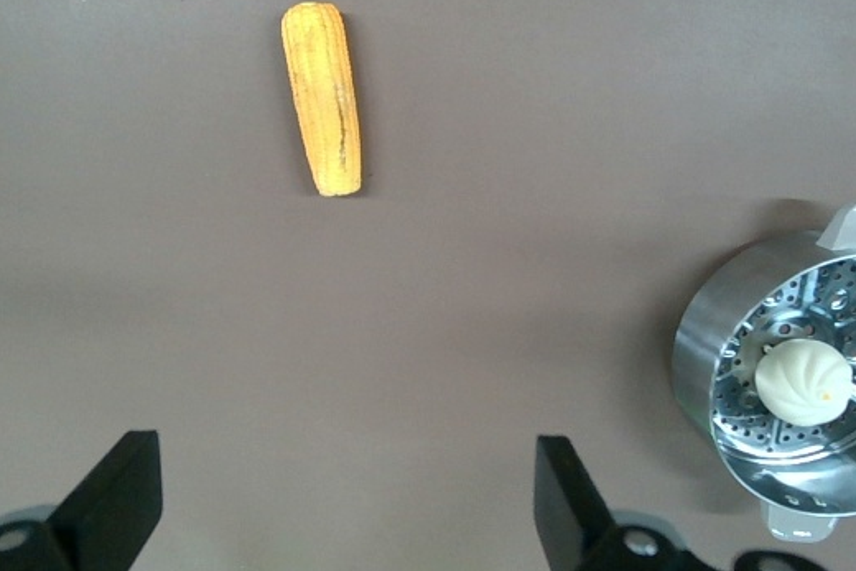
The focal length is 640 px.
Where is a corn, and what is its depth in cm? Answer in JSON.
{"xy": [321, 99], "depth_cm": 50.0}
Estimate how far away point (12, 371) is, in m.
0.596
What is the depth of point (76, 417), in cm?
60.7
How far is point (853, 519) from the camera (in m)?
0.642
